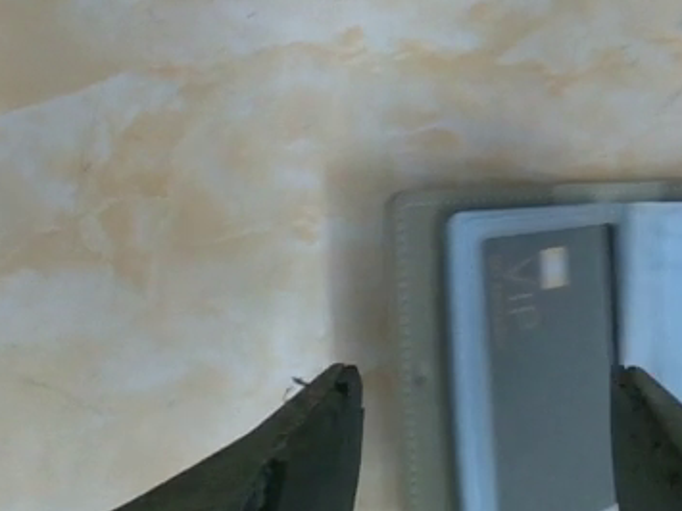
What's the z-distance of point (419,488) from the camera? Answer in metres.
0.209
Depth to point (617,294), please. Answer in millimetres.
237
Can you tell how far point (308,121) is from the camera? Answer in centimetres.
22.6
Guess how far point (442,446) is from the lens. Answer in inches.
8.3
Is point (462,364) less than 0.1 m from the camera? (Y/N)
N
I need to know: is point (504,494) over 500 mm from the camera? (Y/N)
N
